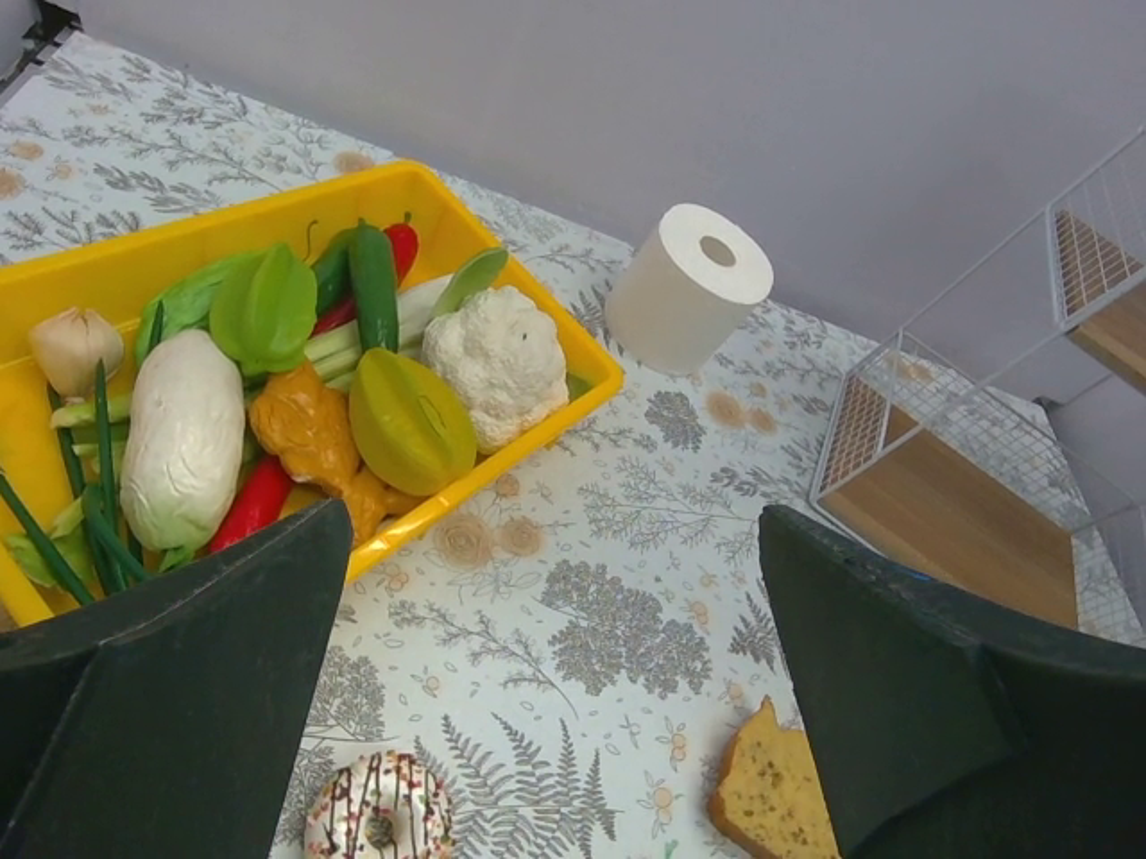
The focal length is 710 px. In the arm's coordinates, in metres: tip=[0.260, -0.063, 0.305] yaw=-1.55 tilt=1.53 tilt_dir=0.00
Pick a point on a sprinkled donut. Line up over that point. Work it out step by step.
Sprinkled donut: at (384, 806)
Where the gripper would land: (321, 775)
Error right in the picture ~ 0.029 m
Error up in the picture ~ -0.016 m
Picture right, in the arm's axes = (cos(yaw), sin(yaw)) = (cos(-1.55), sin(-1.55)) = (0.021, -1.000)
Picture up, in the arm's axes = (-sin(yaw), cos(yaw)) = (1.000, 0.021)
Move = error right * picture right + error up * picture up = 0.029 * (0.021, -1.000) + (-0.016) * (1.000, 0.021) = (-0.015, -0.029) m
Goal = tip + move = (0.260, -0.063) + (-0.015, -0.029) = (0.245, -0.092) m
Distance to move = sqrt((-0.015)**2 + (-0.029)**2) = 0.033 m
Lined up before the move (within 0.02 m)? 0.033 >= 0.02, so no
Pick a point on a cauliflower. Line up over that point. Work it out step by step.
Cauliflower: at (495, 349)
Where the gripper would land: (321, 775)
Error right in the picture ~ 0.044 m
Error up in the picture ~ 0.233 m
Picture right, in the arm's axes = (cos(yaw), sin(yaw)) = (cos(-1.55), sin(-1.55)) = (0.021, -1.000)
Picture up, in the arm's axes = (-sin(yaw), cos(yaw)) = (1.000, 0.021)
Move = error right * picture right + error up * picture up = 0.044 * (0.021, -1.000) + 0.233 * (1.000, 0.021) = (0.234, -0.039) m
Goal = tip + move = (0.260, -0.063) + (0.234, -0.039) = (0.494, -0.102) m
Distance to move = sqrt(0.234**2 + (-0.039)**2) = 0.237 m
Lined up before the move (within 0.02 m)? 0.237 >= 0.02, so no
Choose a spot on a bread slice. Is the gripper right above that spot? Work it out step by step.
Bread slice: at (765, 804)
Where the gripper would land: (321, 775)
Error right in the picture ~ 0.256 m
Error up in the picture ~ 0.001 m
Picture right, in the arm's axes = (cos(yaw), sin(yaw)) = (cos(-1.55), sin(-1.55)) = (0.021, -1.000)
Picture up, in the arm's axes = (-sin(yaw), cos(yaw)) = (1.000, 0.021)
Move = error right * picture right + error up * picture up = 0.256 * (0.021, -1.000) + 0.001 * (1.000, 0.021) = (0.006, -0.256) m
Goal = tip + move = (0.260, -0.063) + (0.006, -0.256) = (0.266, -0.319) m
Distance to move = sqrt(0.006**2 + (-0.256)**2) = 0.256 m
Lined up (within 0.02 m)? 0.256 >= 0.02, so no
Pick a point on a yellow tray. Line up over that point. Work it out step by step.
Yellow tray: at (113, 276)
Where the gripper would land: (321, 775)
Error right in the picture ~ -0.177 m
Error up in the picture ~ 0.243 m
Picture right, in the arm's axes = (cos(yaw), sin(yaw)) = (cos(-1.55), sin(-1.55)) = (0.021, -1.000)
Picture up, in the arm's axes = (-sin(yaw), cos(yaw)) = (1.000, 0.021)
Move = error right * picture right + error up * picture up = -0.177 * (0.021, -1.000) + 0.243 * (1.000, 0.021) = (0.239, 0.182) m
Goal = tip + move = (0.260, -0.063) + (0.239, 0.182) = (0.499, 0.119) m
Distance to move = sqrt(0.239**2 + 0.182**2) = 0.300 m
Lined up before the move (within 0.02 m)? 0.300 >= 0.02, so no
